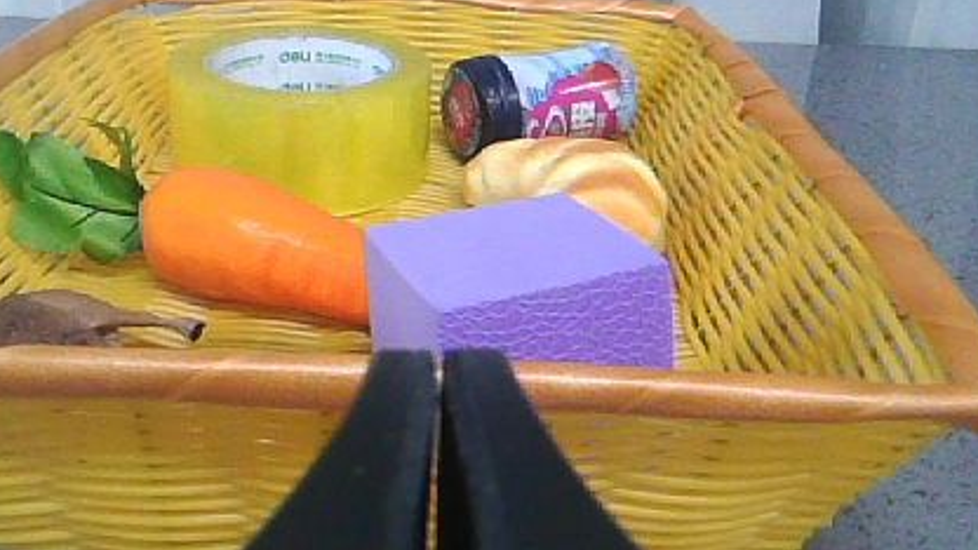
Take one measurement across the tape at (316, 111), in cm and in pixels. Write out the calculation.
Physical size ≈ 10.3 cm
Edges: (170, 121), (429, 121)
Size in the image = 429 - 170 = 259 px
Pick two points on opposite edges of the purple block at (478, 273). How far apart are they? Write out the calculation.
Physical size ≈ 7.4 cm
Edges: (368, 268), (671, 284)
Size in the image = √((671 - 368)² + (284 - 268)²) = 303 px
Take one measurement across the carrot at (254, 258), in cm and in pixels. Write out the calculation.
Physical size ≈ 3.9 cm
Edges: (247, 302), (268, 182)
Size in the image = √((268 - 247)² + (302 - 182)²) = 122 px
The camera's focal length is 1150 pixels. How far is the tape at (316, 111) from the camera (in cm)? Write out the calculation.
Depth = focal length · physical size / size in the image = 1150 · 10.3 / 259 = 45.7 cm
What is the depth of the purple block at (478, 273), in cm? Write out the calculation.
Depth = focal length · physical size / size in the image = 1150 · 7.4 / 303 = 28.1 cm
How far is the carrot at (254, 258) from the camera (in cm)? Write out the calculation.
Depth = focal length · physical size / size in the image = 1150 · 3.9 / 122 = 36.8 cm
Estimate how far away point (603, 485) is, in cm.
23.9
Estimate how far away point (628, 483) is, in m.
0.239
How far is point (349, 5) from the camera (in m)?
0.572
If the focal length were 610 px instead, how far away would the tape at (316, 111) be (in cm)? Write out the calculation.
Depth = focal length · physical size / size in the image = 610 · 10.3 / 259 = 24.3 cm
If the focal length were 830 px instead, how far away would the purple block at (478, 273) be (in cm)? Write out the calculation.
Depth = focal length · physical size / size in the image = 830 · 7.4 / 303 = 20.3 cm
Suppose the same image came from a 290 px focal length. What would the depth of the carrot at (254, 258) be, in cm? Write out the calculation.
Depth = focal length · physical size / size in the image = 290 · 3.9 / 122 = 9.3 cm
